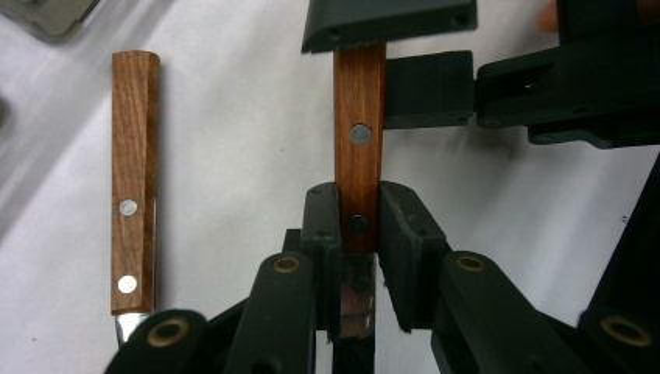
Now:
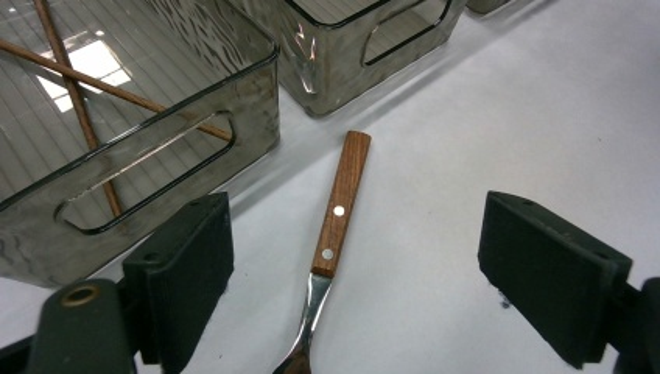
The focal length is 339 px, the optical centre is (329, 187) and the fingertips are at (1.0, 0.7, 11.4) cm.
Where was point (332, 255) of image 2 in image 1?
[134, 283]
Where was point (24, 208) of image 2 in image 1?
out of view
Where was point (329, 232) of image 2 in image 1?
[121, 249]
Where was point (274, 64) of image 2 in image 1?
out of view
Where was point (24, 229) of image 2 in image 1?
out of view
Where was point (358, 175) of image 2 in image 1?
[147, 130]
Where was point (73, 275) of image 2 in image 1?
out of view
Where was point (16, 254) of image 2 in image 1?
out of view
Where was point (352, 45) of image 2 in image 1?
out of view
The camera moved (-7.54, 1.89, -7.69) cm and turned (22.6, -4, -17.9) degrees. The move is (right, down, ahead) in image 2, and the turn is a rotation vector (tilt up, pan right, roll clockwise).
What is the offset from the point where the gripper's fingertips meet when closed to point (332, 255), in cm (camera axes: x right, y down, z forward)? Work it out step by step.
In image 1: (134, 283)
Lens distortion: small
Without the rotation = (134, 283) rotated by (-22.6, 4, 17.9) degrees = (90, 367)
Parallax in x = 90 - 332 = -242 px
Pixels from centre = 90 - 329 = -239 px
Depth = (focal length * move right - pixels from centre * move ahead) / parallax = (339 * (-7.54) - (-239) * (-7.69)) / (-242) = (-2556.06 - 1837.91) / (-242) = -4393.97 / (-242) = 18.2 cm
Right of the camera = (x - centre x) * depth / focal length = (332 - 329) * 18.2 / 339 = 0.2 cm
Down from the camera = (y - centre y) * depth / focal length = (255 - 187) * 18.2 / 339 = 3.7 cm
Offset = (right, down, depth) - fingertips = (0.2, 3.7, 18.2) - (1.0, 0.7, 11.4) = (-0.8, 3.0, 6.8) cm
Would closing now pinch that exact spot? no
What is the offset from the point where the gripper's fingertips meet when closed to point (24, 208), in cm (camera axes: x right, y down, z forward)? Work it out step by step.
In image 1: out of view, so can't triangulate
Depth: about 12.0 cm
Right of the camera = (x - centre x) * depth / focal length = (24 - 329) * 12.0 / 339 = -10.8 cm
Down from the camera = (y - centre y) * depth / focal length = (208 - 187) * 12.0 / 339 = 0.7 cm
Offset = (right, down, depth) - fingertips = (-10.8, 0.7, 12.0) - (1.0, 0.7, 11.4) = (-11.8, 0.0, 0.6) cm
Would closing now pinch that exact spot? no
